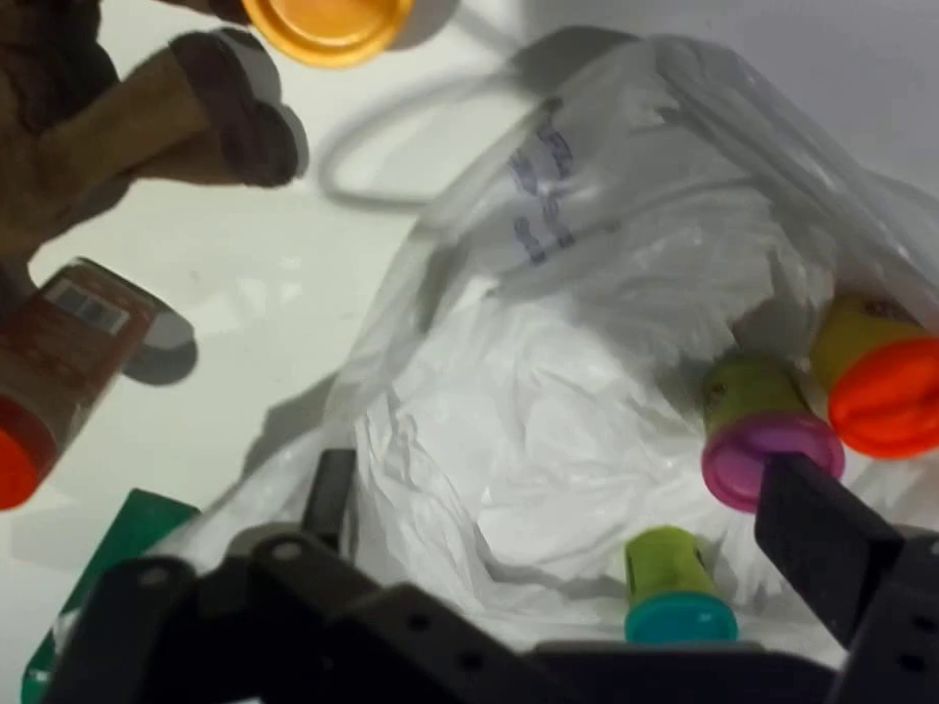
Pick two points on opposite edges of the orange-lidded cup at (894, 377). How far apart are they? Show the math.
True size: about 5.0 cm
Opposite edges: (851, 447), (925, 328)
Size in pixels = sqrt((925 - 851)^2 + (447 - 328)^2) = 140 px
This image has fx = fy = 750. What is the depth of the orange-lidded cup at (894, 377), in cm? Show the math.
Distance from the camera = focal length * true size / size in pixels = 750 * 5.0 / 140 = 26.8 cm
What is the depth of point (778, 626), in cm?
36.5
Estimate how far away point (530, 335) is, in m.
0.32
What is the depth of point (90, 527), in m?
0.42
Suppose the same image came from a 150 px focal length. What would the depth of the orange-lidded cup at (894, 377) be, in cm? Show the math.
Distance from the camera = focal length * true size / size in pixels = 150 * 5.0 / 140 = 5.4 cm
